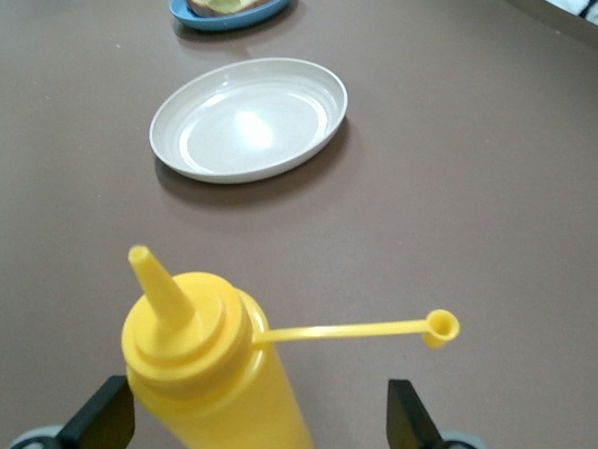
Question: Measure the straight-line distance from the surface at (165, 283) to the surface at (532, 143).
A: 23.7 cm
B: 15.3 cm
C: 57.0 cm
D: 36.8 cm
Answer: D

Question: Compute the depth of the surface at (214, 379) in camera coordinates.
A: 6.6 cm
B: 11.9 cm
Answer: B

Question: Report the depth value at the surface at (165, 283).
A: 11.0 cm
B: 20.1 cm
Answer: A

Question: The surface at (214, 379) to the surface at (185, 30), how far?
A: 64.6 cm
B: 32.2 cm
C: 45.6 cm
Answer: A

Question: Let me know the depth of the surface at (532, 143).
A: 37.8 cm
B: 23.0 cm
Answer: A

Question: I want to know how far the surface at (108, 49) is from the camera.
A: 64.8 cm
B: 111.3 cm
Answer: A

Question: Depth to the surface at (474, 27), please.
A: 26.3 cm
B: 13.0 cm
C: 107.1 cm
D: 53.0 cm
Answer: D

